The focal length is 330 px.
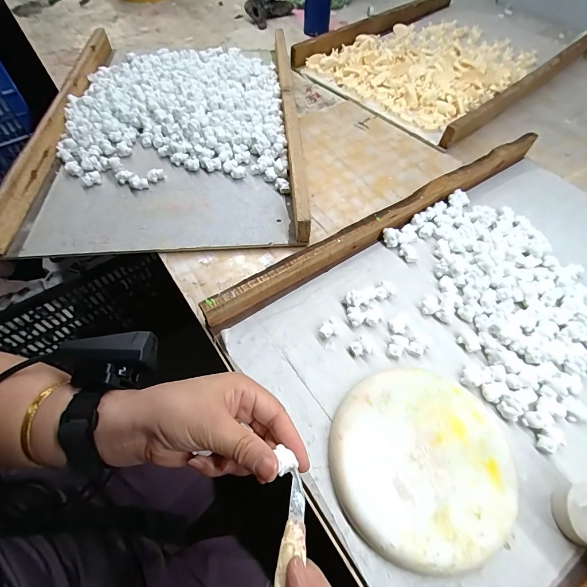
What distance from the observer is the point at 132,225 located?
45.1 cm

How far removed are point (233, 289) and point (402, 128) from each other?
18.59 inches

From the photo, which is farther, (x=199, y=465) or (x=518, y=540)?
(x=518, y=540)

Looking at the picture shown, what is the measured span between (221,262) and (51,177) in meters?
0.307

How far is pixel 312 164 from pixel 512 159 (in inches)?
12.84

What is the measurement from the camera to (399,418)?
31.8 centimetres

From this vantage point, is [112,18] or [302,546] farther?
[112,18]

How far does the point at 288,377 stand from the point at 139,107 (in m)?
0.521

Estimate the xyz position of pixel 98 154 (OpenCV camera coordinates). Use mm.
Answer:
(-303, -217, 519)

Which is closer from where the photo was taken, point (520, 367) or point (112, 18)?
point (520, 367)

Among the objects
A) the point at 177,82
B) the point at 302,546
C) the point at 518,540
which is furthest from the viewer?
the point at 177,82

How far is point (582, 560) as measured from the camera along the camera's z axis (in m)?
0.276

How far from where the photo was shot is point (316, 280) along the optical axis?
0.420 meters

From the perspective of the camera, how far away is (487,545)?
26.5cm

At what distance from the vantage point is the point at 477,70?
683mm

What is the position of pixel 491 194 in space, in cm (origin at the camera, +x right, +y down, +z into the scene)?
(30.5, -15.2, 51.3)

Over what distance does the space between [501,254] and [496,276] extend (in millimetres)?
33

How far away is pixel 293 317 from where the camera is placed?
391mm

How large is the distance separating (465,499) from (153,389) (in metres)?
0.272

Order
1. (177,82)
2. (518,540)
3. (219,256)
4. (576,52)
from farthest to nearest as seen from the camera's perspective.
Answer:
1. (576,52)
2. (177,82)
3. (219,256)
4. (518,540)

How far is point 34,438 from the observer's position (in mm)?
244

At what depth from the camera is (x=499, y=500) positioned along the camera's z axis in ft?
0.926

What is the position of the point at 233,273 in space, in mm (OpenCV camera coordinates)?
(-78, -26, 430)
